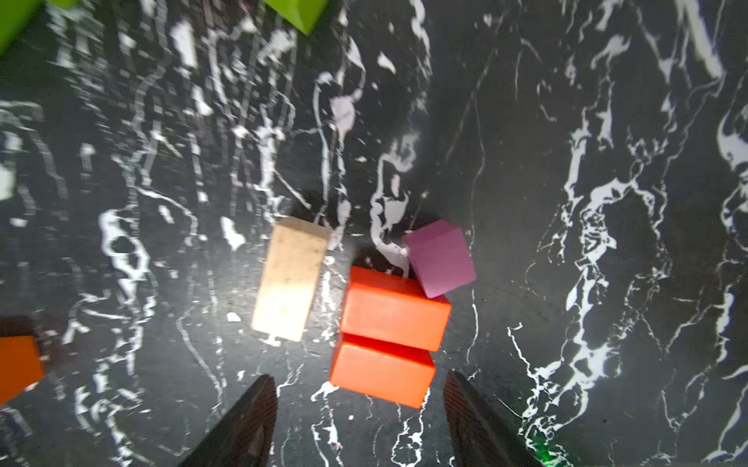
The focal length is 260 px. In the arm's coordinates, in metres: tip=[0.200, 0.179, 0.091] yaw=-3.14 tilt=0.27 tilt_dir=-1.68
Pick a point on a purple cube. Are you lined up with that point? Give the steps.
Purple cube: at (441, 258)
Going straight down, the gripper lands at: (371, 317)
Gap right in the image ≈ 0.036 m
Gap up in the image ≈ 0.031 m
Image right, in the arm's axes = (cos(yaw), sin(yaw)) = (cos(-3.14), sin(-3.14)) = (-1.000, -0.002)
Image up, in the arm's axes = (-sin(yaw), cos(yaw)) = (0.002, -1.000)
Move = gap right * image right + gap up * image up = 0.036 * (-1.000, -0.002) + 0.031 * (0.002, -1.000) = (-0.036, -0.031) m
New position = tip + move = (0.200, 0.179) + (-0.036, -0.031) = (0.164, 0.148) m
Length of the move = sqrt((-0.036)^2 + (-0.031)^2) = 0.048 m
Lined up (within 0.02 m)? 0.048 >= 0.02, so no
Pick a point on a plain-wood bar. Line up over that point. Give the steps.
Plain-wood bar: at (289, 282)
Going straight down, the gripper lands at: (371, 317)
Gap right in the image ≈ -0.045 m
Gap up in the image ≈ 0.018 m
Image right, in the arm's axes = (cos(yaw), sin(yaw)) = (cos(-3.14), sin(-3.14)) = (-1.000, -0.002)
Image up, in the arm's axes = (-sin(yaw), cos(yaw)) = (0.002, -1.000)
Move = gap right * image right + gap up * image up = -0.045 * (-1.000, -0.002) + 0.018 * (0.002, -1.000) = (0.045, -0.018) m
New position = tip + move = (0.200, 0.179) + (0.045, -0.018) = (0.245, 0.161) m
Length of the move = sqrt(0.045^2 + (-0.018)^2) = 0.048 m
Lined up before the move (within 0.02 m)? 0.048 >= 0.02, so no
